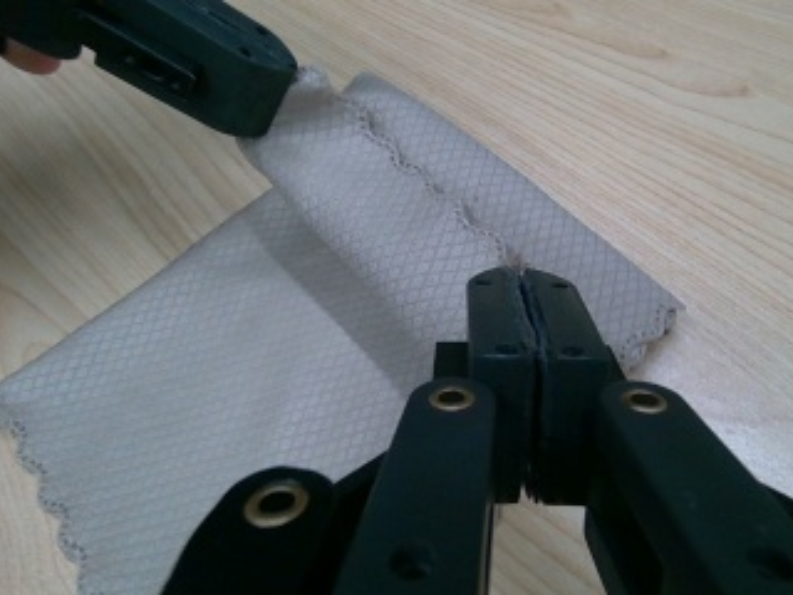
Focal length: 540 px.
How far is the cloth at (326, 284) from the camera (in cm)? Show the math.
Real size ≈ 16.1 cm
Opposite edges: (13, 434), (534, 186)
Size in the image = √((534 - 13)² + (434 - 186)²) = 577 px
Depth = focal length · real size / size in the image = 540 · 16.1 / 577 = 15.1 cm
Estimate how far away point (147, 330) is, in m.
0.16
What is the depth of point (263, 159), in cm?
14.6
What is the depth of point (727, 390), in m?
0.14
